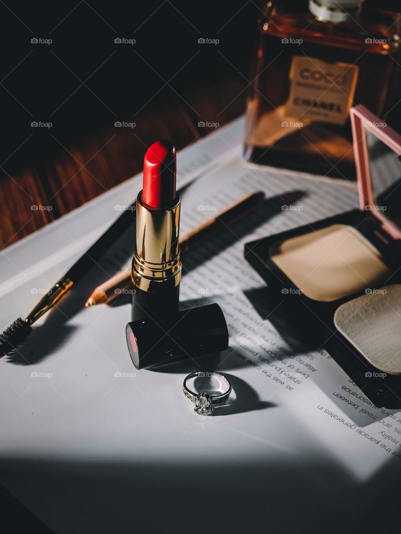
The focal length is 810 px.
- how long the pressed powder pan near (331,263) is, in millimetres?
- I'd say 56 mm.
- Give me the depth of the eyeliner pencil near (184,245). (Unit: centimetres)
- About 39.5 cm.
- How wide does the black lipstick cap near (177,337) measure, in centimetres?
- Around 1.8 cm across.
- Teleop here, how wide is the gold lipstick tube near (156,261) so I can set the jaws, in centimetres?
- About 1.9 cm, judging by the image.
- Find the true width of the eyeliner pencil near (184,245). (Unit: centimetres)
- Close to 0.6 cm.
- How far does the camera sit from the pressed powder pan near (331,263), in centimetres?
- Approximately 38.5 cm.
